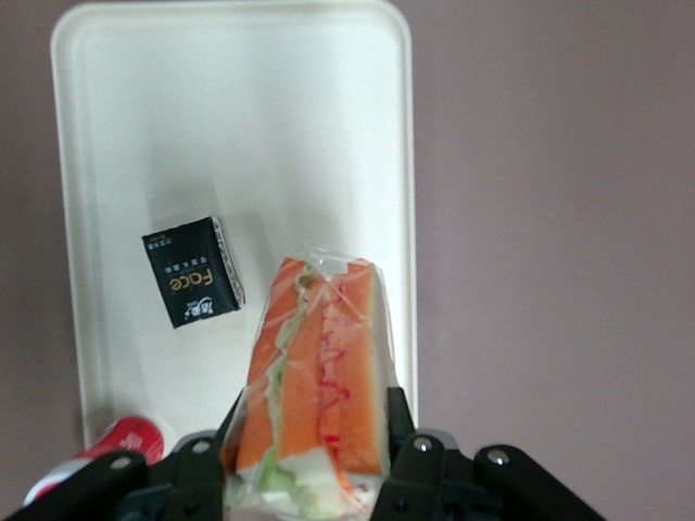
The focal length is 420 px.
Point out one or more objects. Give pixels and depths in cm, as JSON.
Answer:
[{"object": "sandwich", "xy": [318, 370], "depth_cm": 12.7}, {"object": "tray", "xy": [240, 130], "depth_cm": 32.3}, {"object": "small black packet", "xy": [194, 272], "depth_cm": 30.6}, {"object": "red-capped bottle", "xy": [126, 440], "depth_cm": 31.4}]

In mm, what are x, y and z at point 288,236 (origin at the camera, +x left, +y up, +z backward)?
(50, 20, -331)

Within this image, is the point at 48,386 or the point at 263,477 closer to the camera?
the point at 263,477

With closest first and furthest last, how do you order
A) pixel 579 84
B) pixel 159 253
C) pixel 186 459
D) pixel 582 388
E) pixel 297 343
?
pixel 186 459 → pixel 297 343 → pixel 159 253 → pixel 579 84 → pixel 582 388

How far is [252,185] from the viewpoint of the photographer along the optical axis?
1.072 feet

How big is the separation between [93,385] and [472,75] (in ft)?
1.287

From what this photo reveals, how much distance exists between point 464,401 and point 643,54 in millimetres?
311

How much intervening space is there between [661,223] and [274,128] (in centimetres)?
32.1

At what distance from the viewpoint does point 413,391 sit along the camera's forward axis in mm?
345

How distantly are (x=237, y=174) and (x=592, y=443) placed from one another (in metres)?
0.370

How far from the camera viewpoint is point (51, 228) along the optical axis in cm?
32.9

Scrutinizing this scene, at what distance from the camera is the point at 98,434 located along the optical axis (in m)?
0.341

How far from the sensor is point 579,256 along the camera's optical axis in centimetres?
33.9

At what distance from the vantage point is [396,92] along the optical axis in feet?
1.060

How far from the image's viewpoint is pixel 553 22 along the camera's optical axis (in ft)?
1.056

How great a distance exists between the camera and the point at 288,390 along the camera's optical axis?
0.122m

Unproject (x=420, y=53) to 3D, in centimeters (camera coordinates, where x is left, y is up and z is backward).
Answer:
(-5.3, 16.1, -32.2)

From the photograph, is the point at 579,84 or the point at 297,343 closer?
the point at 297,343
